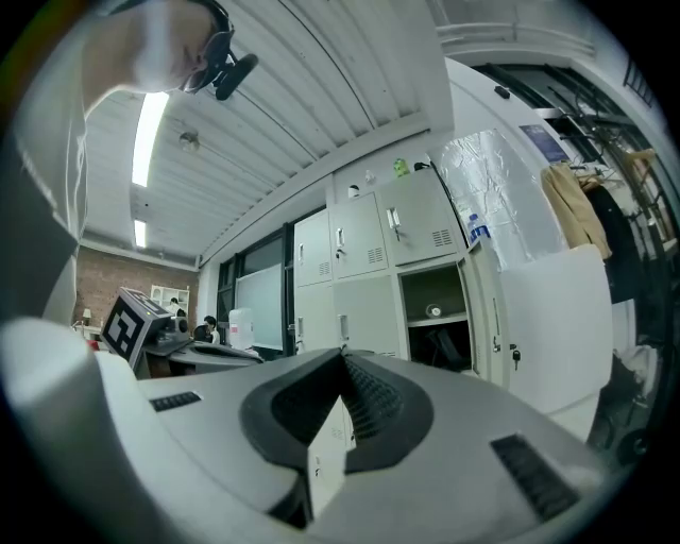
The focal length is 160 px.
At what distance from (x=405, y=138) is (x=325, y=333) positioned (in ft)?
5.733

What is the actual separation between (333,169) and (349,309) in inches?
58.38

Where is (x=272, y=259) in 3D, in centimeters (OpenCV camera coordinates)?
(-108.5, -15.4, 245.3)

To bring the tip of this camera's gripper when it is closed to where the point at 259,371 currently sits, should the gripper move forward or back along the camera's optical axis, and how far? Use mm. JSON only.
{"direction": "back", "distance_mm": 43}

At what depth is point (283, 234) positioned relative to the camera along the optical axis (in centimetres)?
221.8

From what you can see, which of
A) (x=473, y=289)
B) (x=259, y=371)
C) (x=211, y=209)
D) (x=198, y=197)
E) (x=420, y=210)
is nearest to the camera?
(x=259, y=371)

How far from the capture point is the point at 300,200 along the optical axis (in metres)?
1.842

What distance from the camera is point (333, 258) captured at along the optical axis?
0.834m

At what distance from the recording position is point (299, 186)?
68.65 inches

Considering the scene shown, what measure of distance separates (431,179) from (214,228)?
3.499 meters

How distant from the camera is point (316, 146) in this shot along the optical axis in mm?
1464

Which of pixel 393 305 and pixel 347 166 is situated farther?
pixel 347 166

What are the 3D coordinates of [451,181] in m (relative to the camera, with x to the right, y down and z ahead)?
(0.484, -0.387, 0.569)

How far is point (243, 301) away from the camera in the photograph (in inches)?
105.06

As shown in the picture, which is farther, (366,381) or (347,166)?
(347,166)

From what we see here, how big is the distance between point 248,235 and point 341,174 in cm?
189.5

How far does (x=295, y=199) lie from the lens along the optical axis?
1.833 m

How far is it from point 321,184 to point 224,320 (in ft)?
11.447

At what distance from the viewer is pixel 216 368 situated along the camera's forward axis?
0.128 metres

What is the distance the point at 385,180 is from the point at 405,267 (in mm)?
977

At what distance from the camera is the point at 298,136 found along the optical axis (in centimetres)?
133.2

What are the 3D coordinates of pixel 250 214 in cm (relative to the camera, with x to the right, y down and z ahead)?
(-142.5, -87.6, 227.5)

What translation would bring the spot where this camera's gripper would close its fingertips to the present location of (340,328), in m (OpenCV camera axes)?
(0.008, 0.200, 0.551)

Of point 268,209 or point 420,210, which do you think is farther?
point 268,209

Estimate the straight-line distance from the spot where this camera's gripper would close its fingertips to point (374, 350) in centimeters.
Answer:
58.8

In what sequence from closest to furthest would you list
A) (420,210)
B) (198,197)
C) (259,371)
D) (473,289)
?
(259,371)
(473,289)
(420,210)
(198,197)

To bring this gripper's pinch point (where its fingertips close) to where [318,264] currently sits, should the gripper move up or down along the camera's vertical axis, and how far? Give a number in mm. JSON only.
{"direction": "up", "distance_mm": 83}
